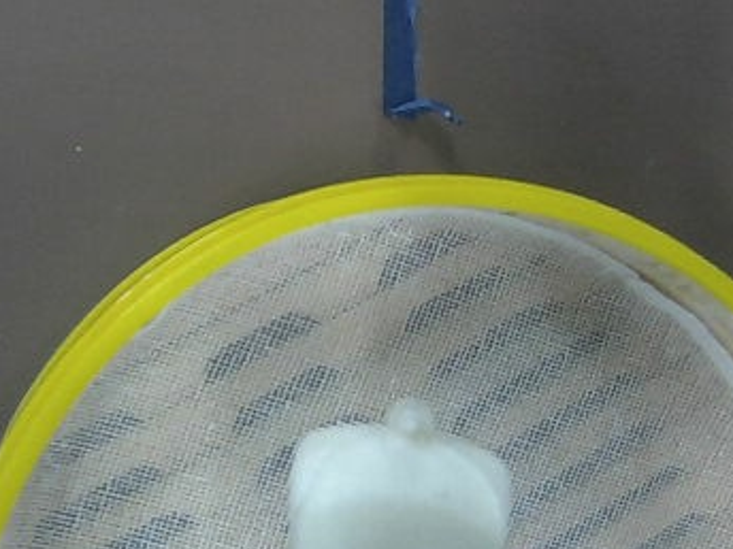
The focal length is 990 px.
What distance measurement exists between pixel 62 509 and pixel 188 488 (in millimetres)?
30

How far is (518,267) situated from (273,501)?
0.279 feet

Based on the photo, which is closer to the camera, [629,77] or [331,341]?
[331,341]

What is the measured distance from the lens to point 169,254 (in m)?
0.254

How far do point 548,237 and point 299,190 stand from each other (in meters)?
0.069

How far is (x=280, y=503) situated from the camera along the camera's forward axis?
0.242 meters

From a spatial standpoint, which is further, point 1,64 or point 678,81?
point 678,81

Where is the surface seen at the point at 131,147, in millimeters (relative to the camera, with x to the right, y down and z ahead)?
(-63, -34, 261)

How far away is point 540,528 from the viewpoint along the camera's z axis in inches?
10.12

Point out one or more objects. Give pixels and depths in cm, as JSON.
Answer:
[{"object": "white bun", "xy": [393, 518], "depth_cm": 16.1}]

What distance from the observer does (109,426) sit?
0.227 m

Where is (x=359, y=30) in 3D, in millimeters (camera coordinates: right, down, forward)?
(-2, -68, 278)

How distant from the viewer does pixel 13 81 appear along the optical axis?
25.4 cm

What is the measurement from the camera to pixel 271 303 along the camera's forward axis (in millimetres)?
238

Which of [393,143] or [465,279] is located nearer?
[465,279]

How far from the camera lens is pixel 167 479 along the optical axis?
0.233 meters

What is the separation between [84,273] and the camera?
25.7cm

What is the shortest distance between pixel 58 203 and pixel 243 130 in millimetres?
53
